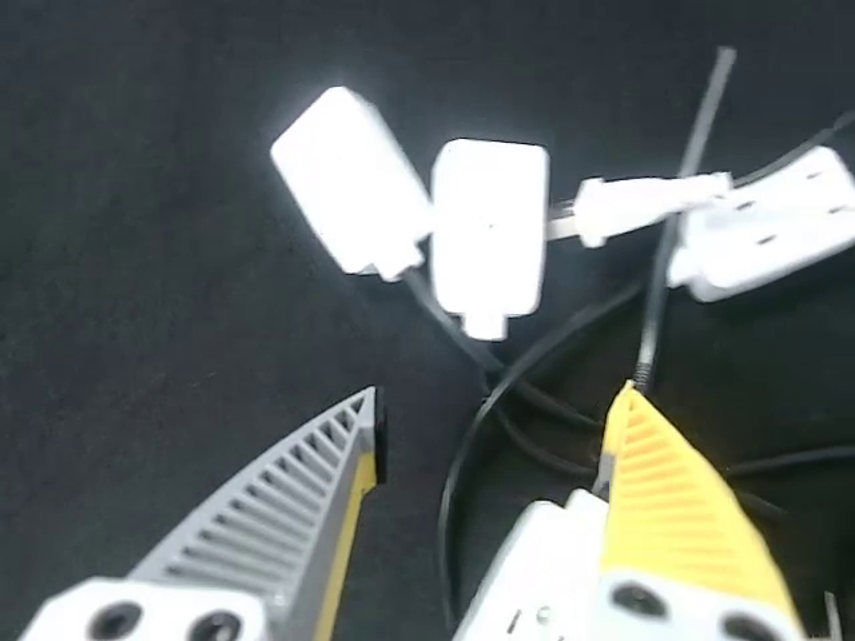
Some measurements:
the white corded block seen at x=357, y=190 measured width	34mm.
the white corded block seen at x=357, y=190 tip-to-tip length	55mm.
